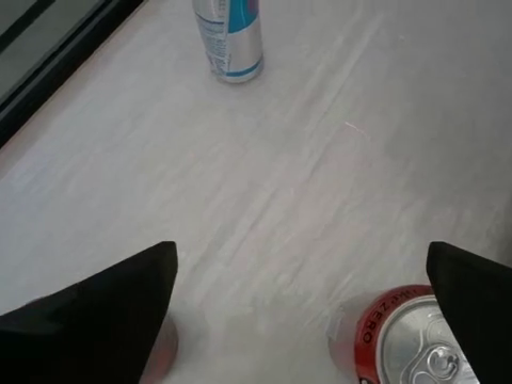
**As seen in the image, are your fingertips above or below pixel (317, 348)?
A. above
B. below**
A.

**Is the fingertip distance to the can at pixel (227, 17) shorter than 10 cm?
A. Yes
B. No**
B.

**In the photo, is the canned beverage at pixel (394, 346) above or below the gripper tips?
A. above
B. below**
B.

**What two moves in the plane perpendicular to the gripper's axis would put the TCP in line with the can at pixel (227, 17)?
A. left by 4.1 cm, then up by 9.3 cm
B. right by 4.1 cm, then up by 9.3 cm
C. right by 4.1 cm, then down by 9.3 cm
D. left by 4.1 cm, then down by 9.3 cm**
A.

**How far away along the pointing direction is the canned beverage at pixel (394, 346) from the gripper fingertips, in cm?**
1.8 cm

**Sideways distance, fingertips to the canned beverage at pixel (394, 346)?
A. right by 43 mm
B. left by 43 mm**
A.

